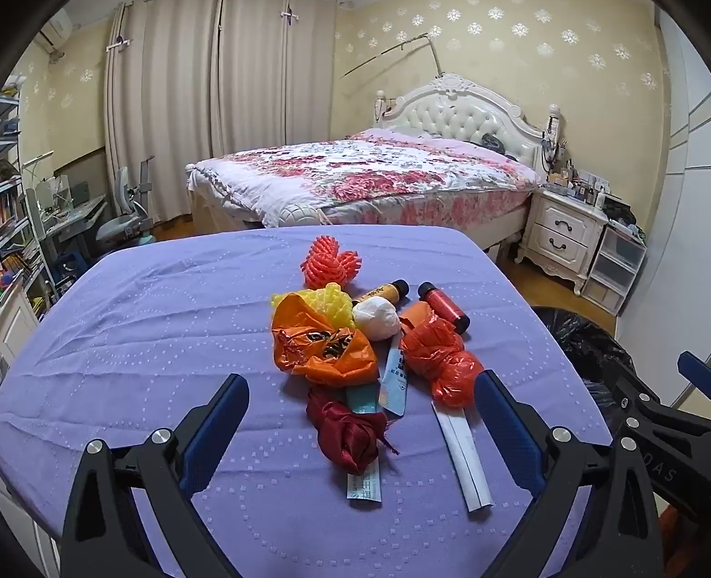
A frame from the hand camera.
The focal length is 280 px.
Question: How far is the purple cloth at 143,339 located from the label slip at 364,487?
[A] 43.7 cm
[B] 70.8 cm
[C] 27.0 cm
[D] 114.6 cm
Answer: C

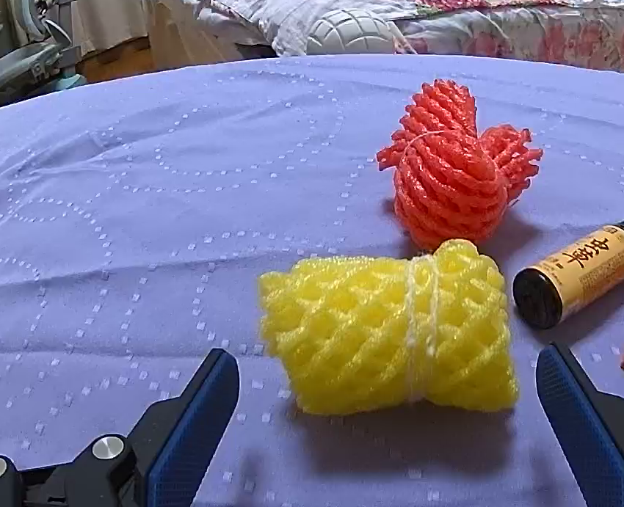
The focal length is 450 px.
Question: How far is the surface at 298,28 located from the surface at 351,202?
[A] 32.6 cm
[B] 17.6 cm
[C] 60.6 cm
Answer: A

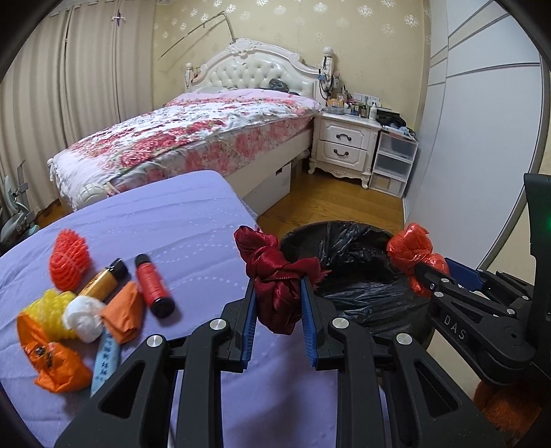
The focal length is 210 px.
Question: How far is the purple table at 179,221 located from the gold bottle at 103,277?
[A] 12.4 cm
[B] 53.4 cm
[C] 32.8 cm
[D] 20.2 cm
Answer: A

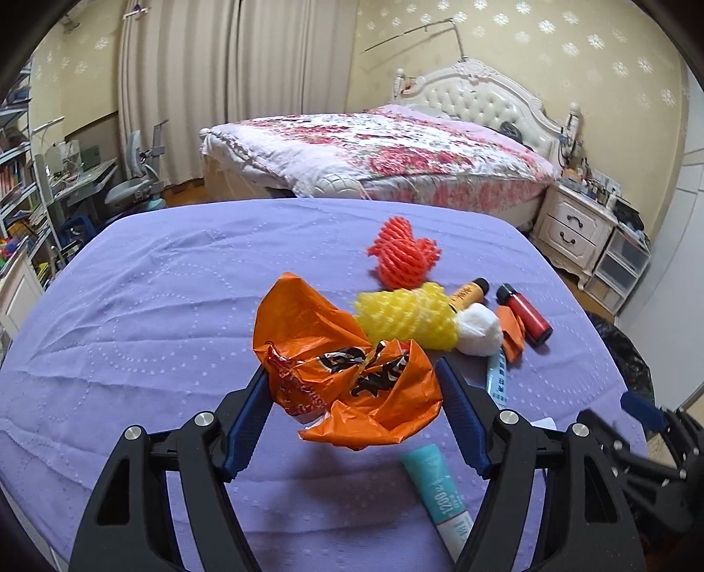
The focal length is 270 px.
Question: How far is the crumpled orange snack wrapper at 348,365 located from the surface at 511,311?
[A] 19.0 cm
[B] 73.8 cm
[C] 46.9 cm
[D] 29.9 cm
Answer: A

